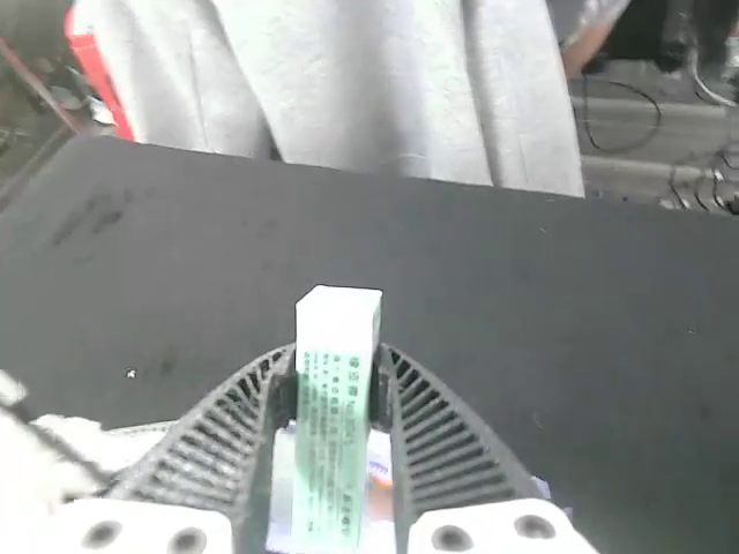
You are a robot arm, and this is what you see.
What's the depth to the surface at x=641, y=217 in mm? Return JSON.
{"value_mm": 399}
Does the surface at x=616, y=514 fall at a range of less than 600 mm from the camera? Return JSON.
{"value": true}
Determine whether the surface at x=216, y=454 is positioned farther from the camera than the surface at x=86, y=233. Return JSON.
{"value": false}
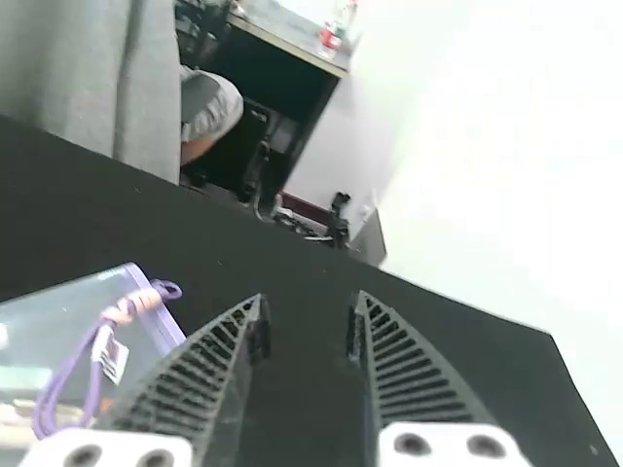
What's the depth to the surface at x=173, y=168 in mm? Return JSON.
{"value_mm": 612}
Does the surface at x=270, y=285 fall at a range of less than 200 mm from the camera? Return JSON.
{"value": false}
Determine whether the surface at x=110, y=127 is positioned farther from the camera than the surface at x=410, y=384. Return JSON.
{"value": true}
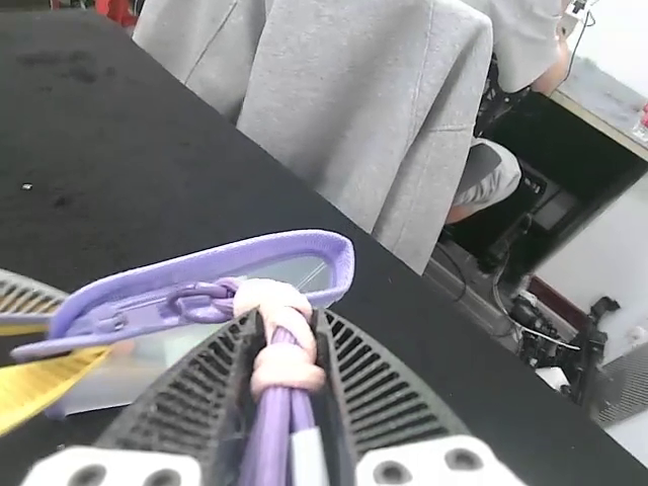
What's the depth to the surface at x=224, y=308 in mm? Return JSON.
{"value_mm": 177}
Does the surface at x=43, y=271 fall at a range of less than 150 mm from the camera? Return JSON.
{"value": false}
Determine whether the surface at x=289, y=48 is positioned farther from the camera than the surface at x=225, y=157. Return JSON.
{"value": true}
